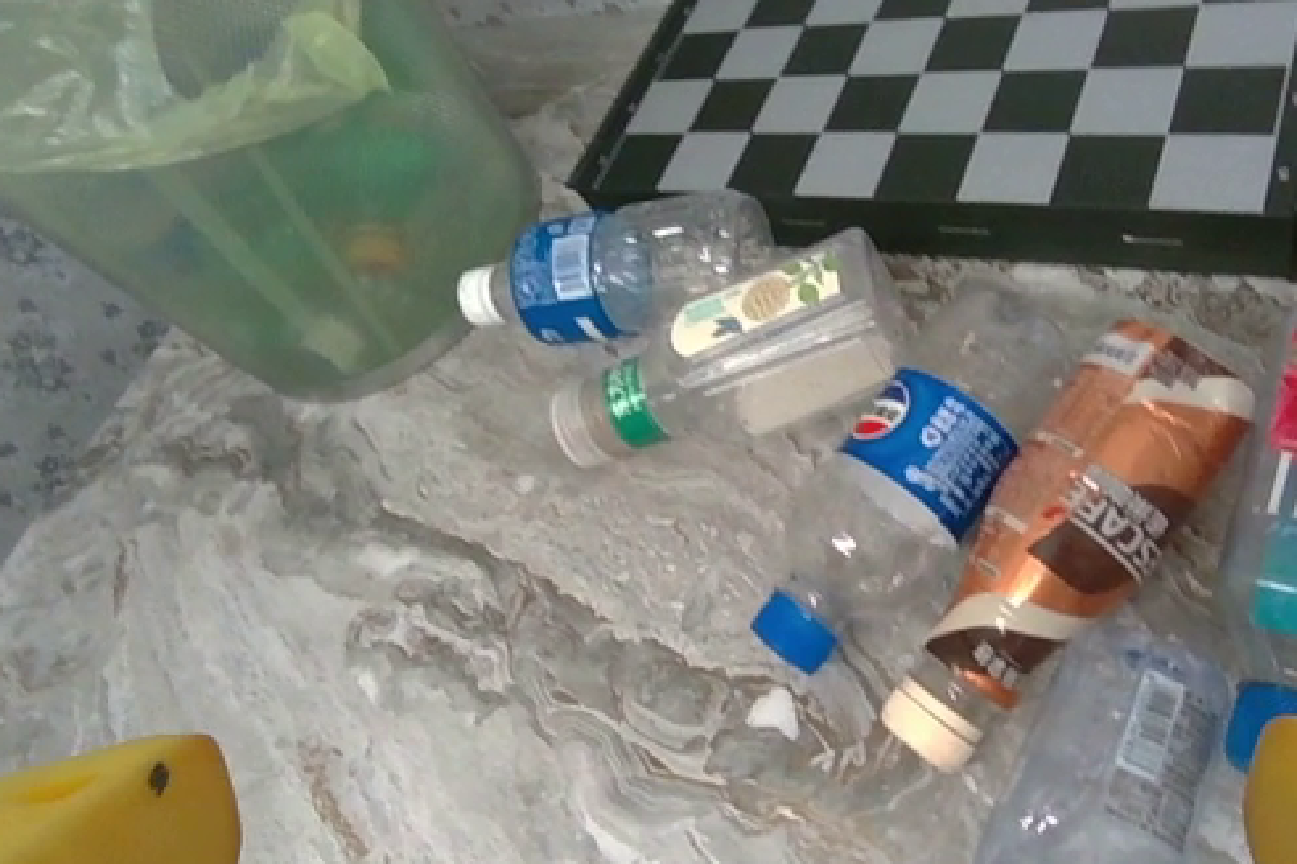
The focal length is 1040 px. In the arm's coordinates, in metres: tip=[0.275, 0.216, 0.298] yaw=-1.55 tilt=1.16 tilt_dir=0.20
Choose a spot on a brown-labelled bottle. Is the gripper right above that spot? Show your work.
Brown-labelled bottle: pixel (1071, 535)
Where the gripper would land: below the picture
Error right in the picture: about 0.026 m
Error up in the picture: about 0.140 m
Picture right, in the arm's axes = (cos(yaw), sin(yaw)) = (cos(-1.55), sin(-1.55)) = (0.021, -1.000)
Picture up, in the arm's axes = (-sin(yaw), cos(yaw)) = (1.000, 0.021)
Move = error right * picture right + error up * picture up = 0.026 * (0.021, -1.000) + 0.140 * (1.000, 0.021) = (0.141, -0.023) m
Goal = tip + move = (0.275, 0.216) + (0.141, -0.023) = (0.416, 0.193) m
Length of the move = sqrt(0.141^2 + (-0.023)^2) = 0.143 m
Lined up (within 0.02 m)? 0.143 >= 0.02, so no
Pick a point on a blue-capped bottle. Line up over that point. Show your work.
Blue-capped bottle: pixel (899, 492)
Where the gripper would land: below the picture
Error right in the picture: about -0.027 m
Error up in the picture: about 0.169 m
Picture right, in the arm's axes = (cos(yaw), sin(yaw)) = (cos(-1.55), sin(-1.55)) = (0.021, -1.000)
Picture up, in the arm's axes = (-sin(yaw), cos(yaw)) = (1.000, 0.021)
Move = error right * picture right + error up * picture up = -0.027 * (0.021, -1.000) + 0.169 * (1.000, 0.021) = (0.168, 0.031) m
Goal = tip + move = (0.275, 0.216) + (0.168, 0.031) = (0.443, 0.247) m
Length of the move = sqrt(0.168^2 + 0.031^2) = 0.171 m
Lined up to begin with (within 0.02 m)? 0.171 >= 0.02, so no
